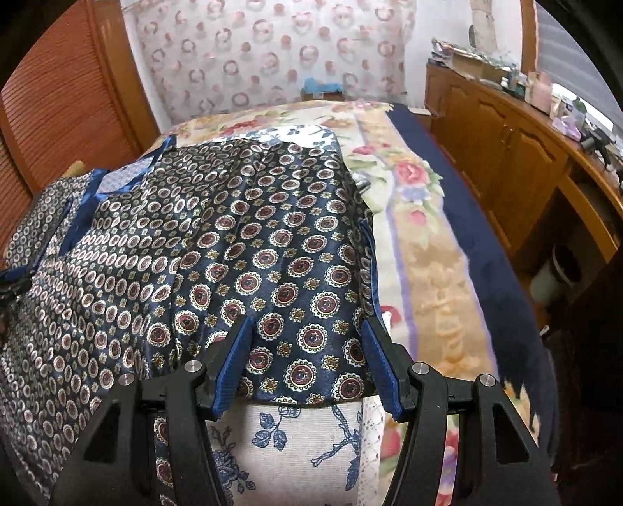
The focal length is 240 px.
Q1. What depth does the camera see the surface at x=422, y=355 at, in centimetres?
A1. Its depth is about 32.7 centimetres.

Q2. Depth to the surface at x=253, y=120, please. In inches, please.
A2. Around 41.9 inches.

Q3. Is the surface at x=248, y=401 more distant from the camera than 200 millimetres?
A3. Nope.

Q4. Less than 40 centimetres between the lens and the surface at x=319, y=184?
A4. Yep.

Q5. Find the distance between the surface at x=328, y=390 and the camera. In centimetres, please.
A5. Looks like 9.6 centimetres.

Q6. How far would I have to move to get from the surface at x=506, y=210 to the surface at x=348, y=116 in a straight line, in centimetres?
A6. They're about 88.3 centimetres apart.

